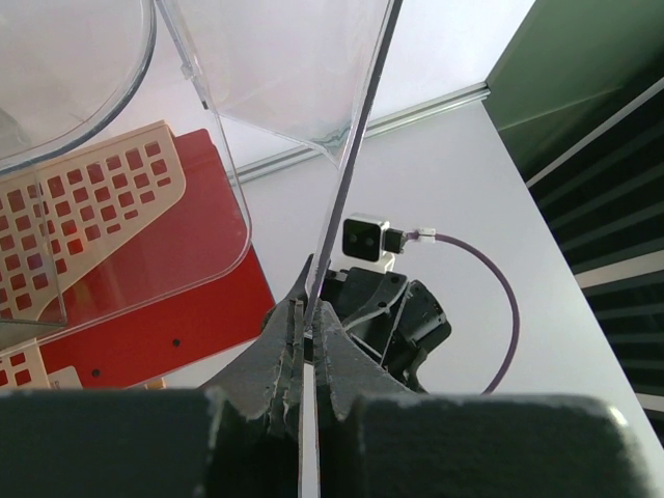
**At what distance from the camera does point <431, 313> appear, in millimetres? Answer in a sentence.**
The z-distance from the camera to point <431, 313> is 493 mm.

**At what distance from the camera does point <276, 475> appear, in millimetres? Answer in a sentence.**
The z-distance from the camera to point <276, 475> is 59 mm.

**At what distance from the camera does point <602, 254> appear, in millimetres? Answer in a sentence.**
The z-distance from the camera to point <602, 254> is 2356 mm.

